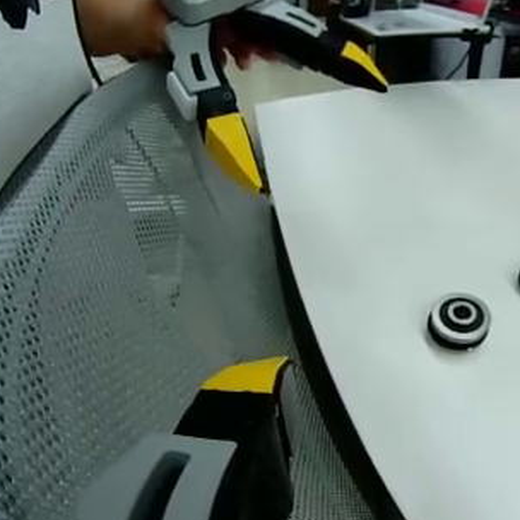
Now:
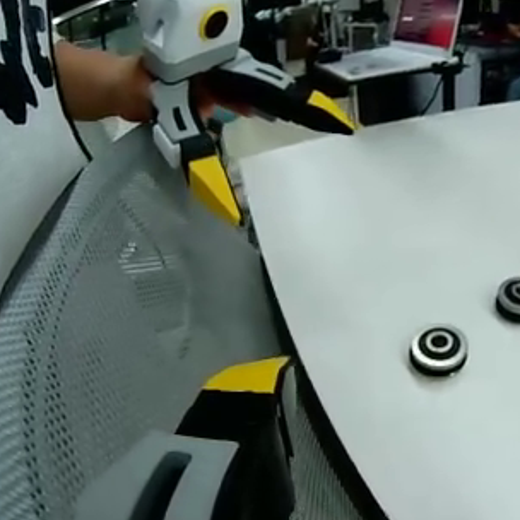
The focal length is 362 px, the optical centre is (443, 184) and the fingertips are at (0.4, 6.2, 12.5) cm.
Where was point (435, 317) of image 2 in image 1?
[457, 286]
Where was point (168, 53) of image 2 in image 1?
out of view
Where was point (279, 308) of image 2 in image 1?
[288, 262]
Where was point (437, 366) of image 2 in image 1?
[456, 339]
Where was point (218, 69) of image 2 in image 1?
[244, 10]
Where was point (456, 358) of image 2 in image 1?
[477, 332]
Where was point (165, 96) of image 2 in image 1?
[182, 39]
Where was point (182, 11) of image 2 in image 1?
out of view
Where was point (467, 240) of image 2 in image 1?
[491, 210]
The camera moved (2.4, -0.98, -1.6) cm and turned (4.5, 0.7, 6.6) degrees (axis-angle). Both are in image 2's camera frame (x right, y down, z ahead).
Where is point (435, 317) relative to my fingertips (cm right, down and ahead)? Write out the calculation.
Same point in image 1: (457, 286)
Lens distortion: small
Without the rotation = (457, 286) rotated by (-4.5, -0.7, -6.6) degrees = (466, 315)
Shift in x = 466 − 435 = 31 px
Pixels from centre = 466 − 443 = 23 px
Depth = (focal length × move right − pixels from centre × move ahead) ÷ shift = (362 × 2.4 − 23 × (-1.6)) ÷ 31 = (868.8 − (-36.8)) ÷ 31 = 905.6 ÷ 31 = 29.2 cm
Right of the camera ≈ -0.6 cm
Down from the camera ≈ 11.2 cm
From the fingertips = (right, down, depth) − fingertips = (-0.6, 11.2, 29.2) − (0.4, 6.2, 12.5) = (-1.0, 5.0, 16.7) cm
Is that point where the fingertips would close? no
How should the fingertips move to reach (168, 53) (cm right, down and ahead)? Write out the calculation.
Same point in image 1: out of view, so can't triangulate
Estimated depth ≈ 18.3 cm
Right of the camera ≈ -18.8 cm
Down from the camera ≈ -8.9 cm
From the fingertips = (right, down, depth) − fingertips = (-18.8, -8.9, 18.3) − (0.4, 6.2, 12.5) = (-19.2, -15.1, 5.8) cm
Is that point where the fingertips would close? no
